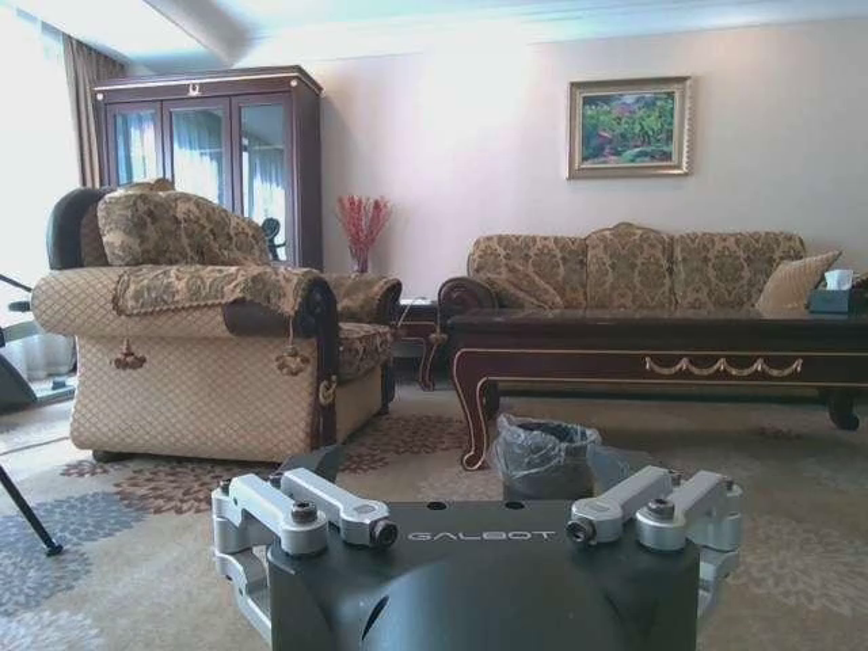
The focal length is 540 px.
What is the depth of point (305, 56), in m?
3.84
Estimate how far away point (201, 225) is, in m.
2.04
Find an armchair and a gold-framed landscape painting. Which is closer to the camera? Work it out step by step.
Armchair: at (221, 353), depth ≈ 168.2 cm
Gold-framed landscape painting: at (631, 125), depth ≈ 352.9 cm
Depths: 168.2 < 352.9
Closer to the camera: armchair
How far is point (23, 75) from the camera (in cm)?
336.4
